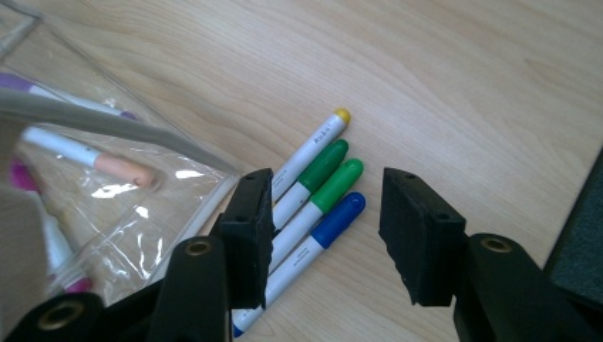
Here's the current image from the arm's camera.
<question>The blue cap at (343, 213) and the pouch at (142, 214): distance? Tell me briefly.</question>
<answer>It comes to 15.8 cm.</answer>
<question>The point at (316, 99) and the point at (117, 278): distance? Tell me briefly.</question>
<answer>It comes to 21.1 cm.</answer>
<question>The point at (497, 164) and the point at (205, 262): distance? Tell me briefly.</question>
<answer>It comes to 24.8 cm.</answer>
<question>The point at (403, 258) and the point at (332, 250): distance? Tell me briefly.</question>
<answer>It comes to 15.0 cm.</answer>
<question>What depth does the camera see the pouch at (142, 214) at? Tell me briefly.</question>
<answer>24.5 cm from the camera.</answer>
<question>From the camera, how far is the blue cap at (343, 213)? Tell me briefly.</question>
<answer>Depth: 22.5 cm.</answer>
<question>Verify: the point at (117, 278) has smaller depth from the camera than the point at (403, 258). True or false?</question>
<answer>false</answer>
